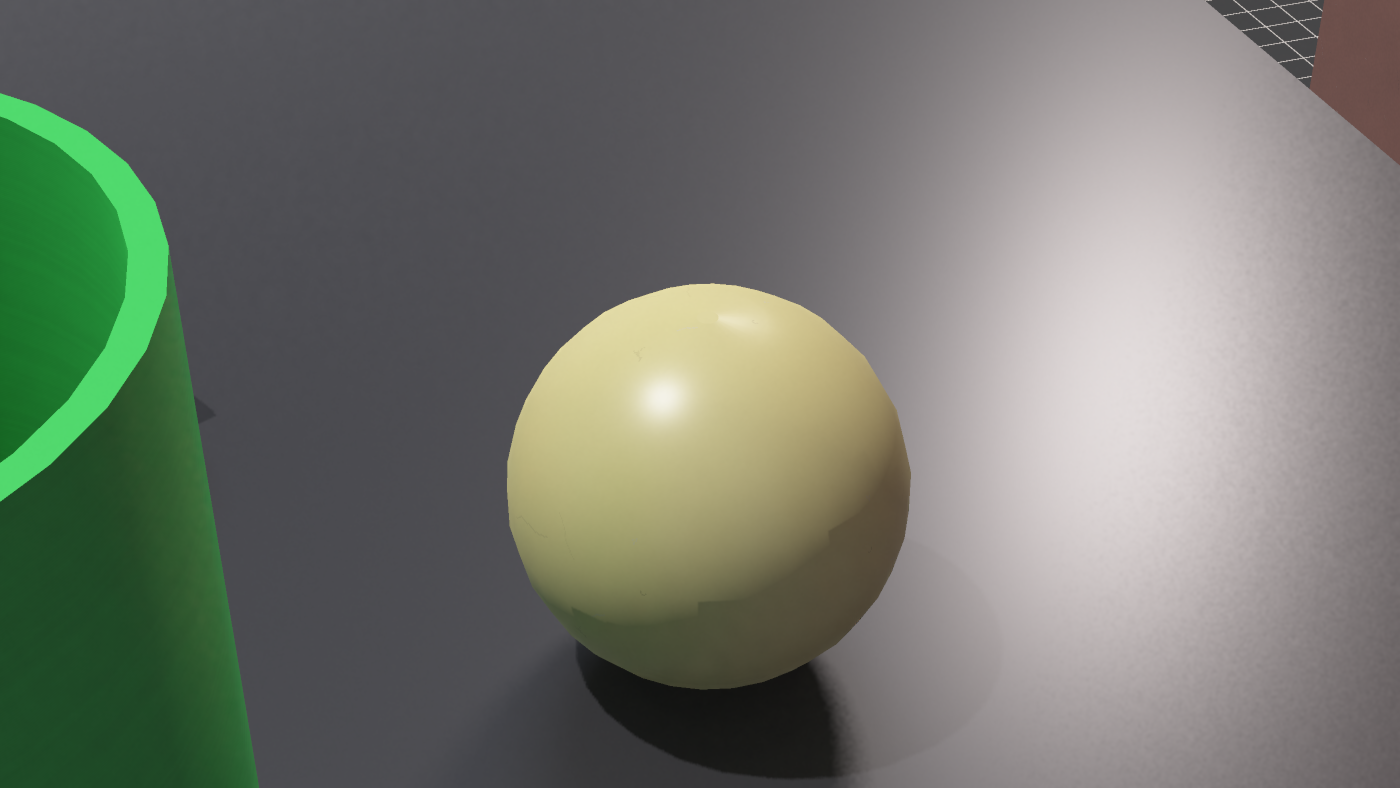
Looking through the camera, the ball @ x=708, y=486 is about 24 cm away.
Of point x=172, y=737 and point x=121, y=39, the one in front from the camera's view is point x=172, y=737.
Relative to the camera, point x=127, y=461 sits at a depth of 16 cm.
Relative to the camera, point x=101, y=261 sits at a depth of 19 cm.
The 3D distance between point x=528, y=541 and point x=172, y=737 comes to 8 cm.
